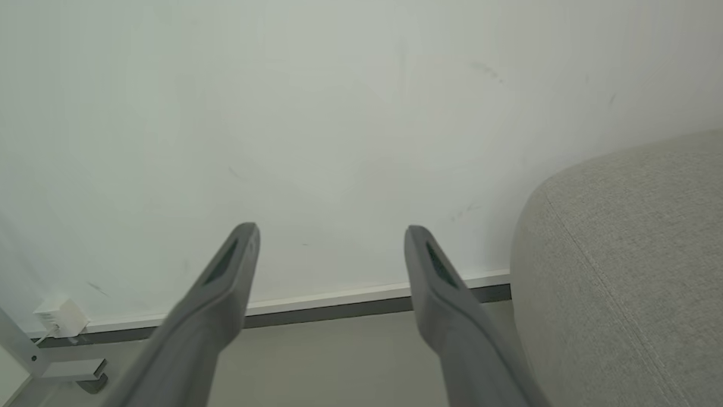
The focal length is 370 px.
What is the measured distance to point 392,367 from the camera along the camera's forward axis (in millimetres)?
666

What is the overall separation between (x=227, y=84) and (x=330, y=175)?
8.52 inches

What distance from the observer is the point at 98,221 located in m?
0.719

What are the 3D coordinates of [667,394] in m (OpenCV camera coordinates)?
(0.185, 0.116, 0.223)

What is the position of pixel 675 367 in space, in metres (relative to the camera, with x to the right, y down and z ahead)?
(0.194, 0.101, 0.229)

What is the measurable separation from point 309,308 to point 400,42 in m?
0.553

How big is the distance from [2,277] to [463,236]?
111.3 cm

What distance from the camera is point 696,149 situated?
36.5 cm

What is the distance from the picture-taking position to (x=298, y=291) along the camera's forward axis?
0.773 meters

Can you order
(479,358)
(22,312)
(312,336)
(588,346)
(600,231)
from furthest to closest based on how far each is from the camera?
(22,312) → (312,336) → (600,231) → (588,346) → (479,358)

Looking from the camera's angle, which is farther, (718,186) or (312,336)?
(312,336)

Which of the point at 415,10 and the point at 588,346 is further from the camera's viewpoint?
the point at 415,10

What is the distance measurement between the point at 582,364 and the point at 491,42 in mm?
406

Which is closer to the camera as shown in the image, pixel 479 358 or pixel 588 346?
pixel 479 358

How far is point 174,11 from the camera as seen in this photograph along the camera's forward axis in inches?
20.25

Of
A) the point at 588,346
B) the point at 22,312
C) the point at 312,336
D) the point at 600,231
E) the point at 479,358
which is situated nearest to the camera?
the point at 479,358

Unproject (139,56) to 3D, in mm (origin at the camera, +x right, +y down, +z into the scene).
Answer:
(-349, -230, 549)

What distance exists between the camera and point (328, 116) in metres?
0.577

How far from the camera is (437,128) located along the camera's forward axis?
1.883 ft

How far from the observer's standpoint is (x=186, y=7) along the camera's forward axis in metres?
0.510

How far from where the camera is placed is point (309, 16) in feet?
1.665

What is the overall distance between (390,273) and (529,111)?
0.375m

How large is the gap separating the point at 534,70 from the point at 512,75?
2.9cm
